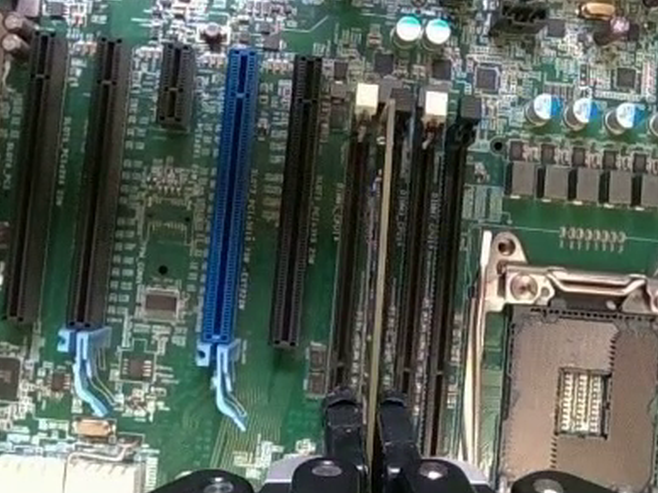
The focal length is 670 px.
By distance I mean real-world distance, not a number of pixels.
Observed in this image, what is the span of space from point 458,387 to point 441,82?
0.097m

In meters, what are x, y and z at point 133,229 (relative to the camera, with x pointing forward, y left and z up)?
(0.209, 0.062, 0.005)

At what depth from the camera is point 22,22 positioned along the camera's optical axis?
198mm

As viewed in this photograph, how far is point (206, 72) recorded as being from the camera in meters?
0.212

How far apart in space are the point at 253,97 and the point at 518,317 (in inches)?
4.23

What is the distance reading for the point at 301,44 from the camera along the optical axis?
21.4 cm

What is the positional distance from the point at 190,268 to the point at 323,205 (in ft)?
0.151

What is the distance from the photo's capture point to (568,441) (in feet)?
0.694

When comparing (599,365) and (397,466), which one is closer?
(397,466)

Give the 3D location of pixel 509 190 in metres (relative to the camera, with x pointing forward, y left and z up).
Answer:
(0.212, -0.057, 0.018)

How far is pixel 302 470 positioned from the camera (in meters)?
0.116

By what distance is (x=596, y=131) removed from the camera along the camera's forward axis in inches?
8.56

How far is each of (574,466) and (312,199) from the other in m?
0.117

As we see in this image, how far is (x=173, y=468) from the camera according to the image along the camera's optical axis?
0.679 ft

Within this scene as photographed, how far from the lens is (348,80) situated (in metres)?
0.214

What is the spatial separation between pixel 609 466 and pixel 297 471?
5.40 inches

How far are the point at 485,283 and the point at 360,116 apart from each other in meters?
0.066

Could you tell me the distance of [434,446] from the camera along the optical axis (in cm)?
20.8

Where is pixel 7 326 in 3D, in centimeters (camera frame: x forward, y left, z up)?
(20.6, 10.1, -2.5)

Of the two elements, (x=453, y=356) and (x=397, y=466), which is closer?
(x=397, y=466)
